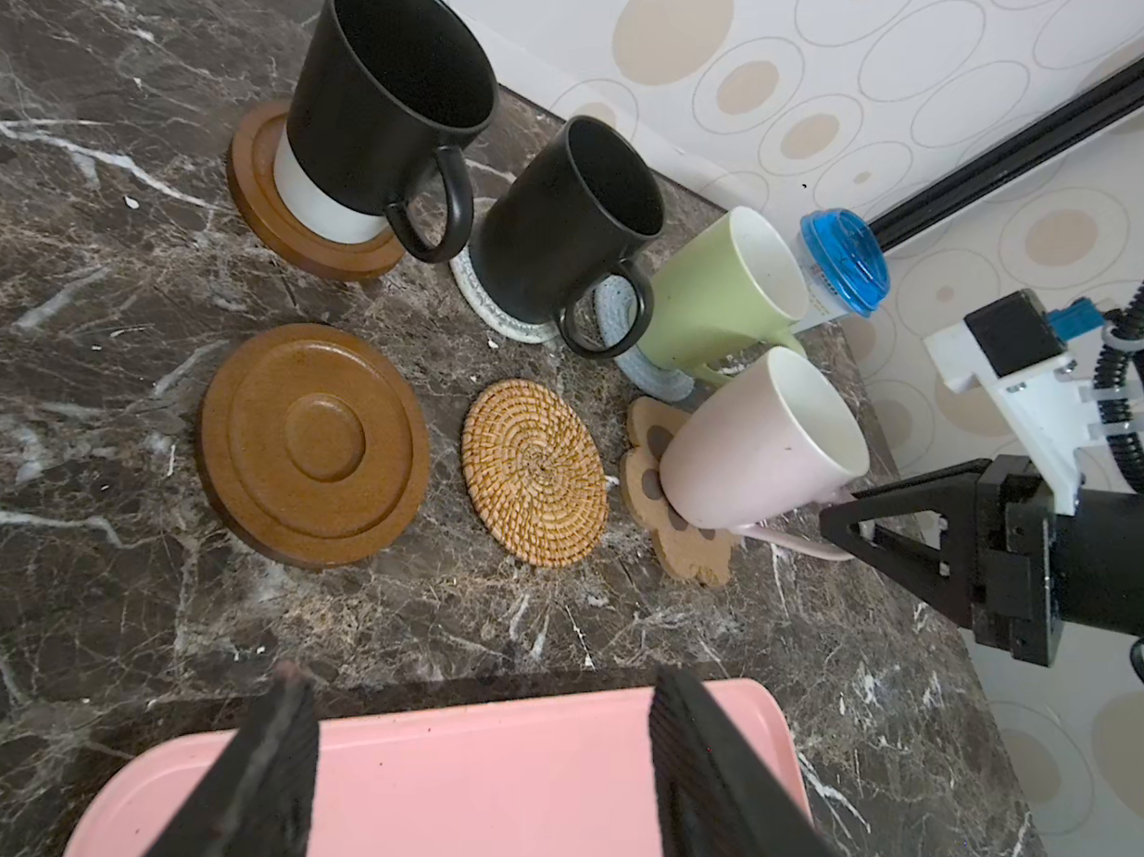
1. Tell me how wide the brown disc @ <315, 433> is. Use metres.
0.106 metres
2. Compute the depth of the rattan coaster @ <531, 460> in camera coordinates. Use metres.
0.365 metres
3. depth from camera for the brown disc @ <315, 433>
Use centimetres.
29.1 centimetres
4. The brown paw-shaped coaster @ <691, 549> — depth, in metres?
0.414 metres
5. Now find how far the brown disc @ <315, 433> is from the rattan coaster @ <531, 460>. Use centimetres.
13.1 centimetres
